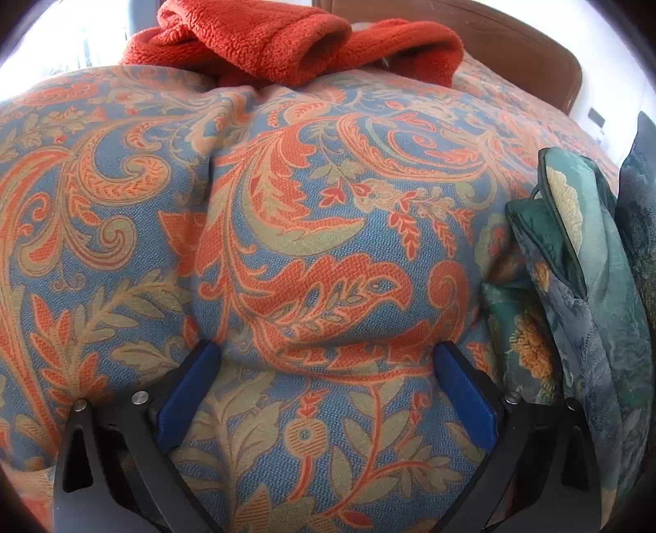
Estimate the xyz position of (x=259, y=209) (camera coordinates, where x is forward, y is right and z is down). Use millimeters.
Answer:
(91, -25, -24)

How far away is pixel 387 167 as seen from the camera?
103 millimetres

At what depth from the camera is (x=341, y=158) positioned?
102 mm

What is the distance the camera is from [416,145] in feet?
0.372

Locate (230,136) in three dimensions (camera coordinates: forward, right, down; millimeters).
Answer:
(115, -51, -73)

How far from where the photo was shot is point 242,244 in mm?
86

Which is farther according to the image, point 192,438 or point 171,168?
point 171,168

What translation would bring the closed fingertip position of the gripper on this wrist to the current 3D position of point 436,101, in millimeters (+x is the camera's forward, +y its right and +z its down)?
(44, 99, -188)

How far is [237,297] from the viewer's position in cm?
8.2

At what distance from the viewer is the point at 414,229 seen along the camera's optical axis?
8.7 cm

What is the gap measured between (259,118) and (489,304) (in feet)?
0.512

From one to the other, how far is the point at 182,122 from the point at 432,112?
16.9 centimetres

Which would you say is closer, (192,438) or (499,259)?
(192,438)

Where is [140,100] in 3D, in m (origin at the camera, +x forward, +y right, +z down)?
(0.095, -0.112, -0.104)

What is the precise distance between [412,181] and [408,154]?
0.068 ft

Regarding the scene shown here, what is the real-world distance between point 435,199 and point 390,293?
46mm

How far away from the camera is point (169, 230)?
0.081m

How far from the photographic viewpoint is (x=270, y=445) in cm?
6.6

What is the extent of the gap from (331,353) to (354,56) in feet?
1.000

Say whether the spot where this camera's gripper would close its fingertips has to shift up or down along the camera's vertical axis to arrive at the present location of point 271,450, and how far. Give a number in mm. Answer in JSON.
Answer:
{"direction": "down", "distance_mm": 22}

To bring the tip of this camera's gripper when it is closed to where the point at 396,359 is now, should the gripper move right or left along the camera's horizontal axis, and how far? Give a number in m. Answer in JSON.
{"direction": "right", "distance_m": 0.025}

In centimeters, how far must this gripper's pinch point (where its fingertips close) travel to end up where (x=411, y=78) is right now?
39.2

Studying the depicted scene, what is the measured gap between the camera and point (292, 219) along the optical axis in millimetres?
89

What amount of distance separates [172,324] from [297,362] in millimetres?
48
